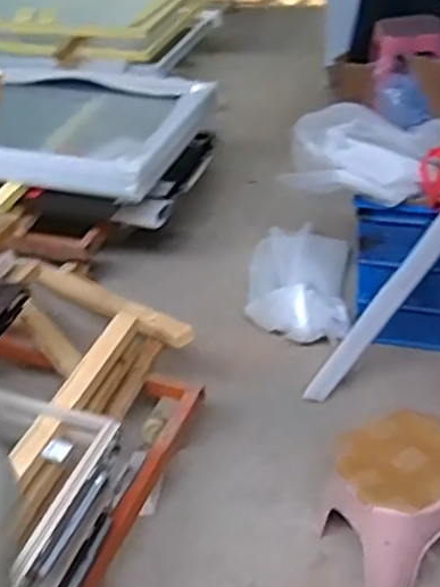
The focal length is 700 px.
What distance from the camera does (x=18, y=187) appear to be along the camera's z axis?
2333mm

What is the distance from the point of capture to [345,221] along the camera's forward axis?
2.73m

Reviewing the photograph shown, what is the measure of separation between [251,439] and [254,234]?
1.16 m

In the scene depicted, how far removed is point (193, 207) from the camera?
2840 mm

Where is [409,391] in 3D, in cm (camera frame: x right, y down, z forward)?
(53.1, 27.6, 195.6)

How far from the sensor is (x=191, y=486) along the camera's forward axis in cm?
179.0

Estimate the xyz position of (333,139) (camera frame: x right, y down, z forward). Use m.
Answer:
(0.310, -0.420, 1.926)

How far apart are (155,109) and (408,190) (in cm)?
110.9

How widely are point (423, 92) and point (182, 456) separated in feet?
4.19

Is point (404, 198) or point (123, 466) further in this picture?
point (404, 198)

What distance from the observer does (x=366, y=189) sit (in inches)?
74.59

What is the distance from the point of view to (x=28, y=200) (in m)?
2.38

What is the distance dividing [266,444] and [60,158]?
1.07m

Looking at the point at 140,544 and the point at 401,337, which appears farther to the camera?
the point at 401,337

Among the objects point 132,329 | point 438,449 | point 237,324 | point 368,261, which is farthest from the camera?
point 237,324

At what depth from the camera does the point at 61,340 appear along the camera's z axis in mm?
1891

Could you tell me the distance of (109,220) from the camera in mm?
2404

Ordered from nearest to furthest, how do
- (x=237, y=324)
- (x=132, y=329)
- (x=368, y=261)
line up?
(x=132, y=329) → (x=368, y=261) → (x=237, y=324)

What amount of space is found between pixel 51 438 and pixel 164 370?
84.9cm

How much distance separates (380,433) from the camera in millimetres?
1558

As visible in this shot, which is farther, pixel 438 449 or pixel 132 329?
pixel 132 329

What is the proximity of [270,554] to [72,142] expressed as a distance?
5.053 feet

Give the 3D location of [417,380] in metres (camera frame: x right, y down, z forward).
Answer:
(0.565, 0.249, 2.000)
